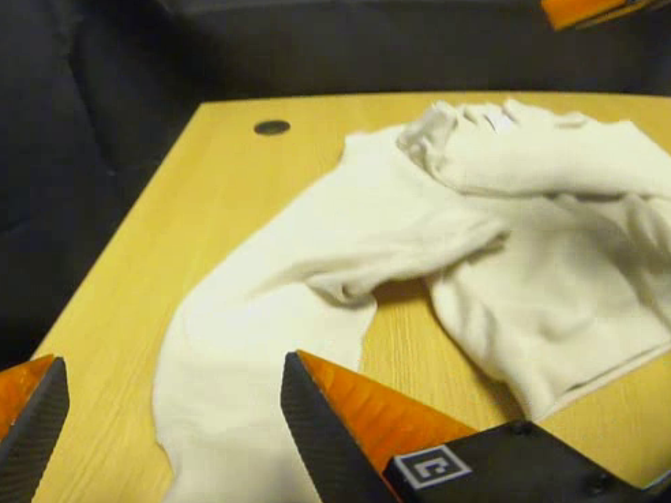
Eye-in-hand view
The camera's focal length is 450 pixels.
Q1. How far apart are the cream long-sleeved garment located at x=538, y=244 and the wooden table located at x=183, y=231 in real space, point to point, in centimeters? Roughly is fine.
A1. 32 cm.

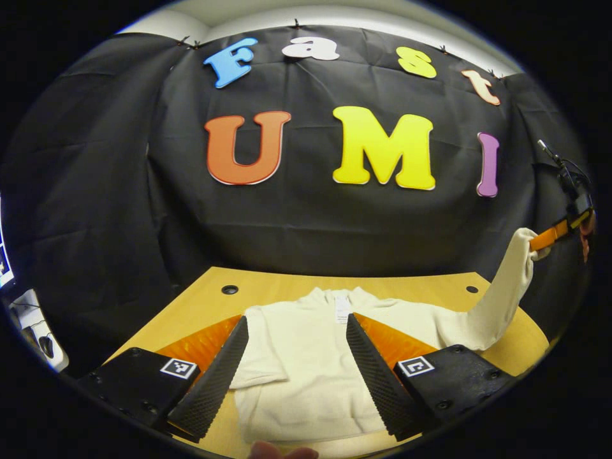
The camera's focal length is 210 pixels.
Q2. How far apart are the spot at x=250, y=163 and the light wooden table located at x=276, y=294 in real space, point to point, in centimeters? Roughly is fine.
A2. 49 cm.

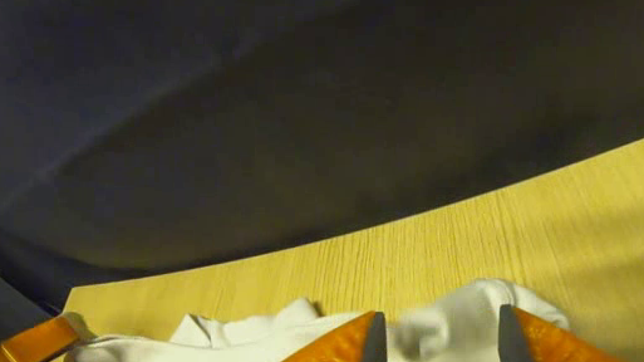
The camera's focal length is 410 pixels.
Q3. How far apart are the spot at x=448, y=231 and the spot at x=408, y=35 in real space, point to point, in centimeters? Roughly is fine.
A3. 17 cm.

